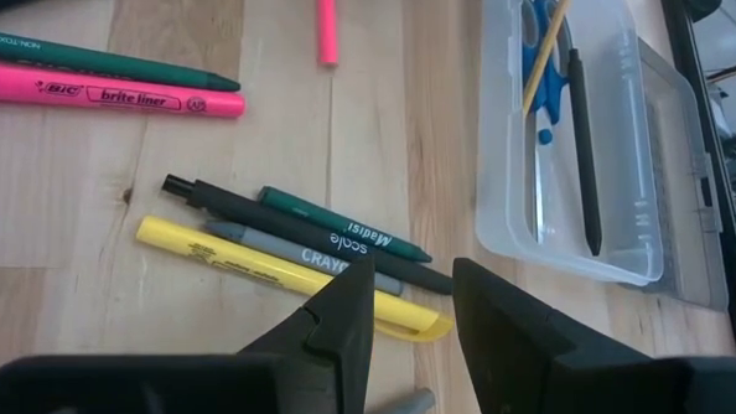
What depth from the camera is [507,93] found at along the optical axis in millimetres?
213

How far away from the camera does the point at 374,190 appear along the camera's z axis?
0.194 m

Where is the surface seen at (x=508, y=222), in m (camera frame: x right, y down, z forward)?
(0.068, 0.007, 0.192)

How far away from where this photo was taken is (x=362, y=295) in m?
0.082

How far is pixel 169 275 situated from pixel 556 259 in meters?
0.174

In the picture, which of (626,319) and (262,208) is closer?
(262,208)

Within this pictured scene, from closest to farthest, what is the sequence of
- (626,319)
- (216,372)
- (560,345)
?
(216,372), (560,345), (626,319)

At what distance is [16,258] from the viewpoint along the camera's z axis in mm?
121

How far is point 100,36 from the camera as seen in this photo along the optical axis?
0.474 ft

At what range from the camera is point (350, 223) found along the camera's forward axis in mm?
174

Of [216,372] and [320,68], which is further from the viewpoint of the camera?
[320,68]

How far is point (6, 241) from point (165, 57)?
0.081 m

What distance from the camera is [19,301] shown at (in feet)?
0.391

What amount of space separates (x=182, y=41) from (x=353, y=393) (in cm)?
15.0

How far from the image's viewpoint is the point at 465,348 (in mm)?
95

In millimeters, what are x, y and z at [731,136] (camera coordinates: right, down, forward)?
(2497, -481, 2673)

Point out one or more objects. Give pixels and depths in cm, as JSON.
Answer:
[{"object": "blue-handled scissors", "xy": [549, 72], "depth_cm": 27.0}, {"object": "green pen", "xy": [103, 62], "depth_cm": 13.6}, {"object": "yellow highlighter", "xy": [264, 272], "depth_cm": 15.1}, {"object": "pink highlighter", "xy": [109, 96], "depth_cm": 13.5}]

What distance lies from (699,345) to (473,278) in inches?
15.21
